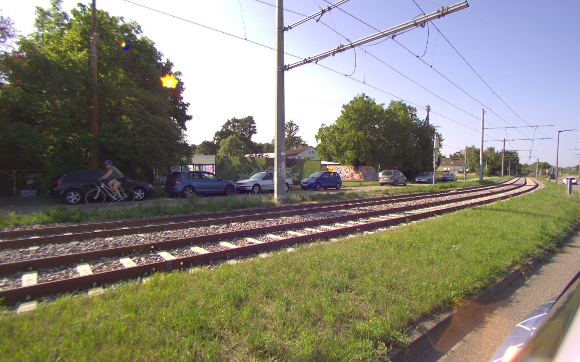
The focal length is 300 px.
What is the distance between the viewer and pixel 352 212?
37.0ft

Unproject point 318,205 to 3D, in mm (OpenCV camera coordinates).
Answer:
(1501, 1236, 13767)

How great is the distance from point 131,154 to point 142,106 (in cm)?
500

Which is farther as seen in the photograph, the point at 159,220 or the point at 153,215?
the point at 153,215

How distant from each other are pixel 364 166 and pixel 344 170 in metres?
4.29

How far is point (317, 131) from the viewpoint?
51903 millimetres

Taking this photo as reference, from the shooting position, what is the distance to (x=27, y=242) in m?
5.98

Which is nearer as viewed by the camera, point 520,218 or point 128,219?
point 520,218

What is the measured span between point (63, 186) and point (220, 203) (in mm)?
6530

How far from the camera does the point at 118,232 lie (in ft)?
23.1

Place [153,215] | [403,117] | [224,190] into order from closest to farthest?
1. [153,215]
2. [224,190]
3. [403,117]

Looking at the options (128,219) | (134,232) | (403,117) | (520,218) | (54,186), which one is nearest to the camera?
(134,232)

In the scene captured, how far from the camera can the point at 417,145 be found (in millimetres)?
46034

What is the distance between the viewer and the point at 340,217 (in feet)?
31.2

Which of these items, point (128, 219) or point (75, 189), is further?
point (75, 189)

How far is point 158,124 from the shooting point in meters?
17.0

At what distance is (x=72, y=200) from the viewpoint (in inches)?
494

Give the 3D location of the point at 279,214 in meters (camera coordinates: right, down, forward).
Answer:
(-0.23, 1.20, 10.21)

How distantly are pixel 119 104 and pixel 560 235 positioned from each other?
18806mm

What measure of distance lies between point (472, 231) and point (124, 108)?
1660cm

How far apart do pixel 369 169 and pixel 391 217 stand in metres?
40.7

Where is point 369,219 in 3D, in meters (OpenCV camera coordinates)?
(2.74, 1.32, 9.83)

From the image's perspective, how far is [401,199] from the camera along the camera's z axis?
16.0 meters
